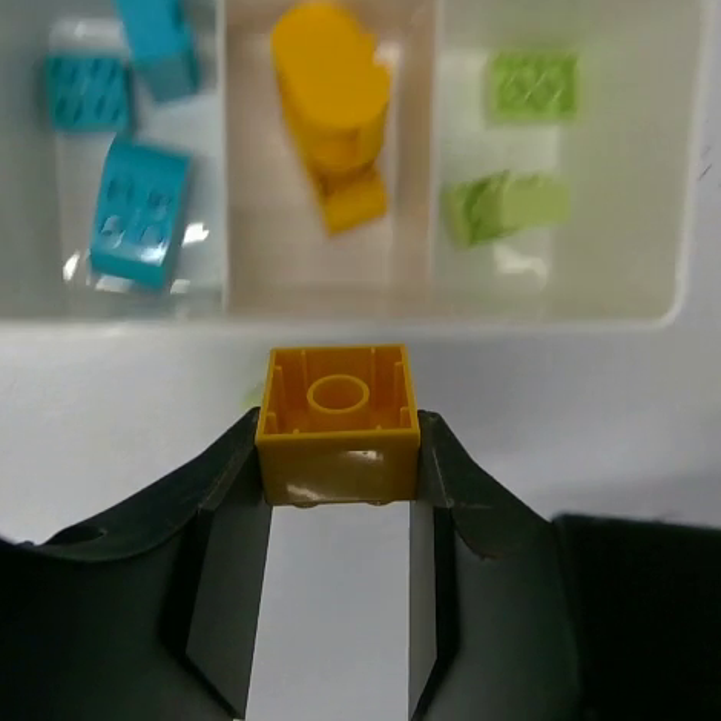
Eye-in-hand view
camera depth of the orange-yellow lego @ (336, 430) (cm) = 13.0
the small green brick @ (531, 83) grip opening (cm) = 3.2
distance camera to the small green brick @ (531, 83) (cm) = 29.5
